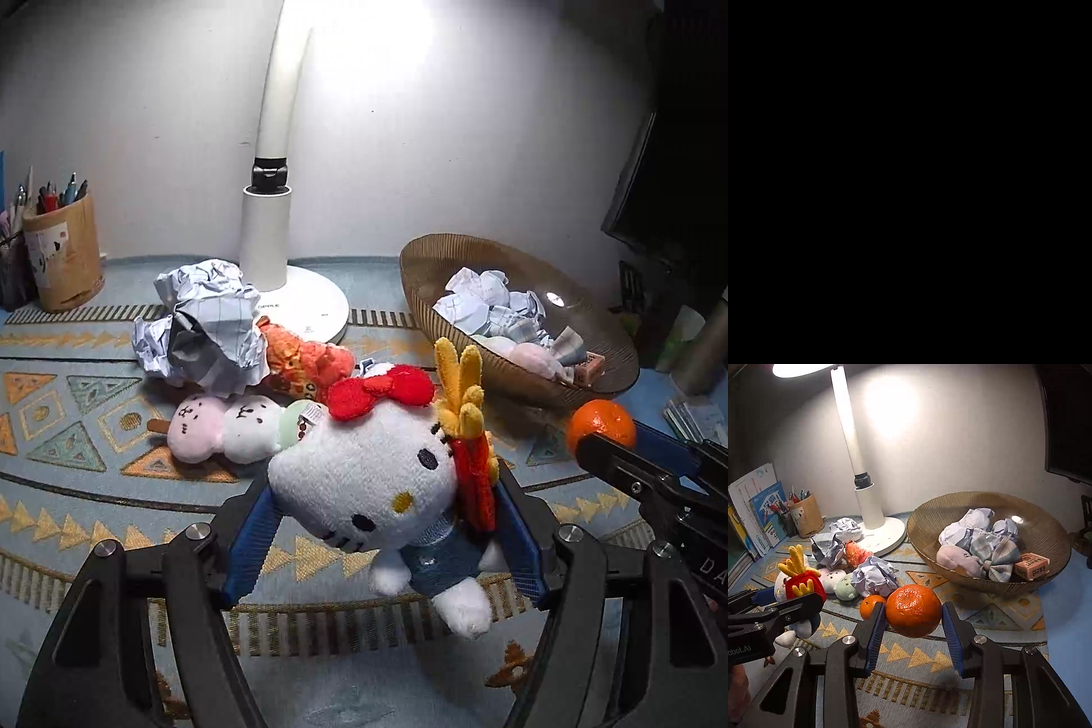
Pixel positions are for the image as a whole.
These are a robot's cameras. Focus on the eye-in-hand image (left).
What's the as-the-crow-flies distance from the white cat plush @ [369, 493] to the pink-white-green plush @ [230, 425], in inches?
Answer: Just about 5.4 in.
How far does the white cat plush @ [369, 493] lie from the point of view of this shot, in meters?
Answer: About 0.085 m from the camera.
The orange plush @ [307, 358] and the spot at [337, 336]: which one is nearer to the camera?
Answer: The orange plush @ [307, 358], by the look of it.
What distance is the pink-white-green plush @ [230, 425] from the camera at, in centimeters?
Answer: Estimated at 19.6 cm.
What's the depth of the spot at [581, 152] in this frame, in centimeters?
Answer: Estimated at 31.8 cm.
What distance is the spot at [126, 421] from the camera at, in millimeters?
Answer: I'd say 211 mm.
